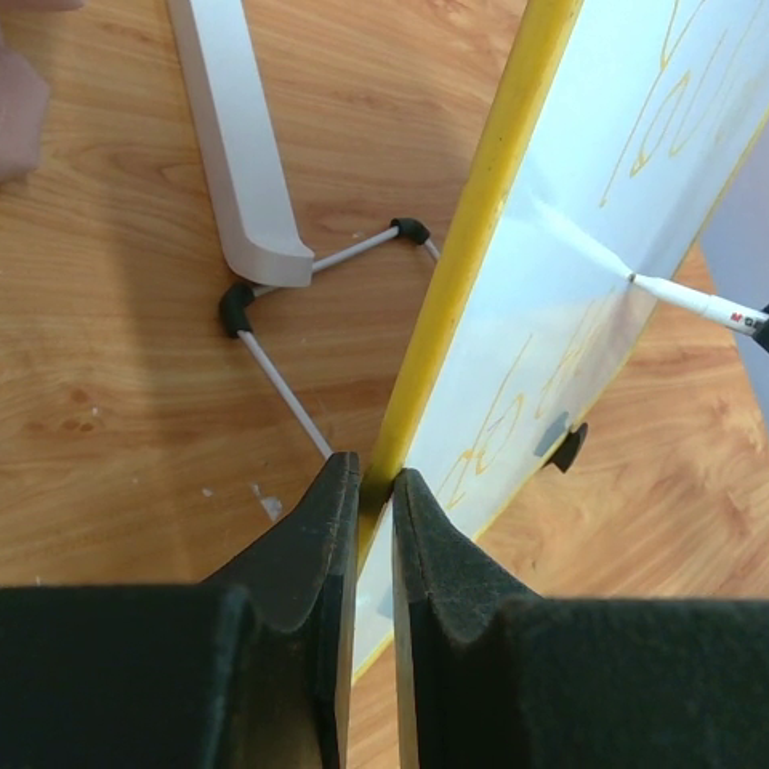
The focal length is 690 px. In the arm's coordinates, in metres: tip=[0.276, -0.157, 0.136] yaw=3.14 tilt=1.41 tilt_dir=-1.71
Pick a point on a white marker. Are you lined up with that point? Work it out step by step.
White marker: pixel (742, 319)
Where the gripper would land if lowered straight down: (137, 573)
Offset right in the picture: about 0.154 m
Offset up in the picture: about 0.095 m
Picture right, in the arm's axes = (cos(yaw), sin(yaw)) = (cos(3.14), sin(3.14)) = (-1.000, 0.002)
Picture up, in the arm's axes = (-sin(yaw), cos(yaw)) = (-0.002, -1.000)
Move = offset right * picture right + offset up * picture up = 0.154 * (-1.000, 0.002) + 0.095 * (-0.002, -1.000) = (-0.154, -0.095) m
Target = tip + move = (0.276, -0.157) + (-0.154, -0.095) = (0.122, -0.252) m
Distance to move = sqrt((-0.154)^2 + (-0.095)^2) = 0.181 m
Lined up (within 0.02 m)? 0.181 >= 0.02, so no
